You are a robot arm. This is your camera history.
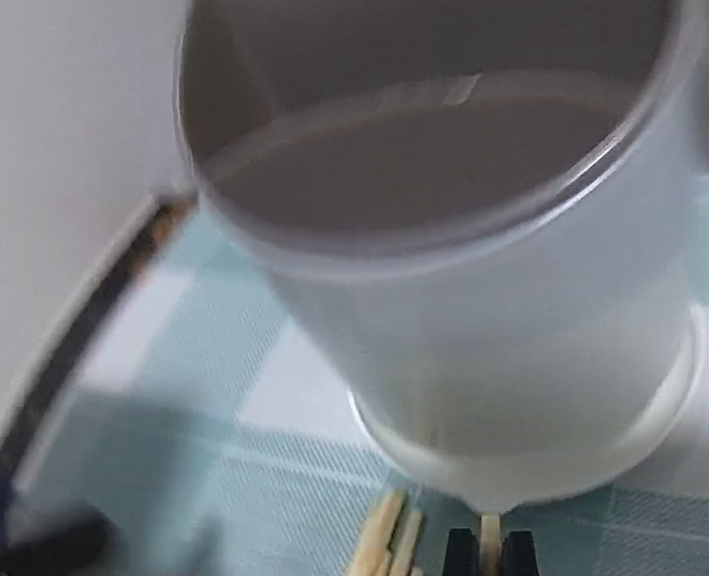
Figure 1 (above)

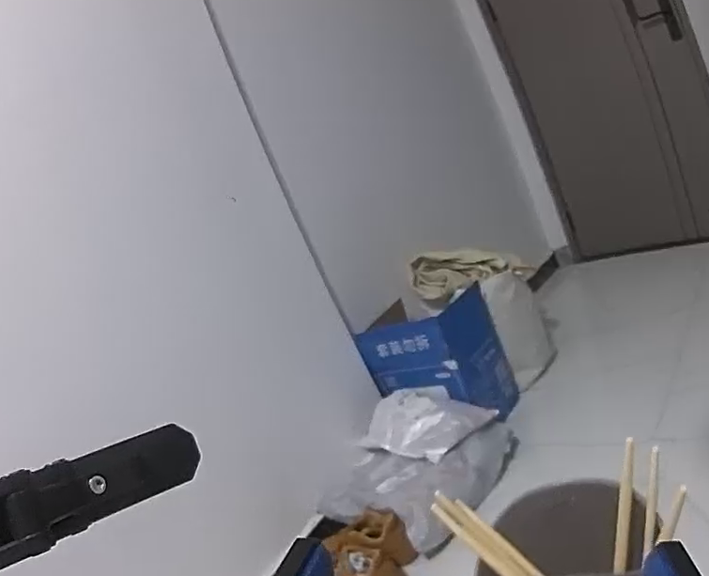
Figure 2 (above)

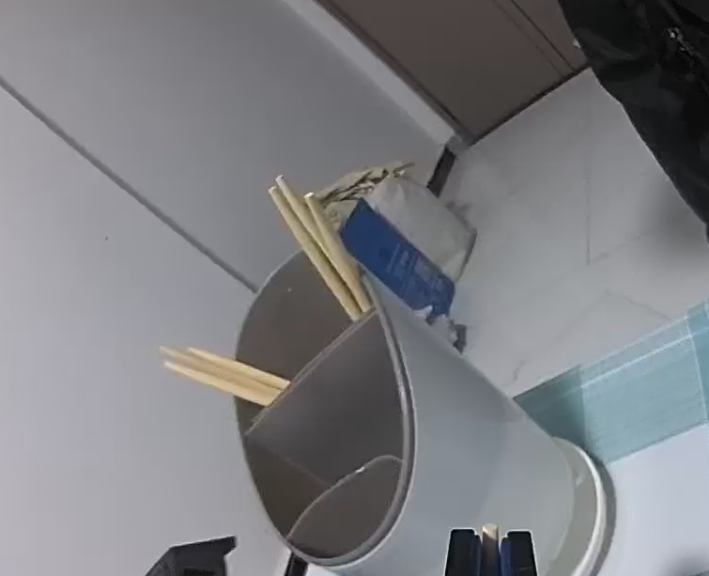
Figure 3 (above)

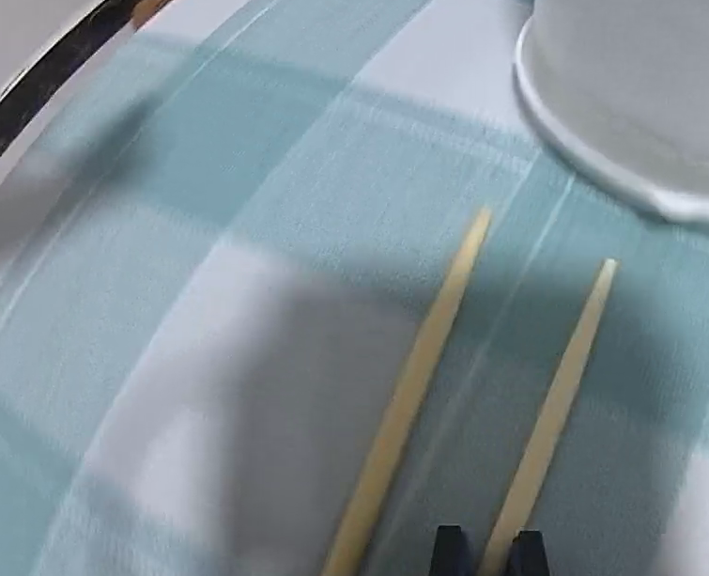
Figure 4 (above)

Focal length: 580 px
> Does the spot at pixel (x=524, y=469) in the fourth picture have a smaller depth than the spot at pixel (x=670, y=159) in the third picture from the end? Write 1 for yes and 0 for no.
1
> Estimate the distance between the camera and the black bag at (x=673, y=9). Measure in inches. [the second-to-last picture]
~11.6 in
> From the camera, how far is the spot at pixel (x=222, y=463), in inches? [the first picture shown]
~7.8 in
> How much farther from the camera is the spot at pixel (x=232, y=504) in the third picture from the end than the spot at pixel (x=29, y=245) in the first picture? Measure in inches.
9.0 in
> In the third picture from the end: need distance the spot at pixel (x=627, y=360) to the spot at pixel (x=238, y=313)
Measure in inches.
~42.9 in
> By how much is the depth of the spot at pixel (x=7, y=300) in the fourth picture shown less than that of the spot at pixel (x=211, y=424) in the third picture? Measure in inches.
44.6 in
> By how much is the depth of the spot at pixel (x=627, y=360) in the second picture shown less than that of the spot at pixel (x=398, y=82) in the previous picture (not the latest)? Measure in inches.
38.8 in
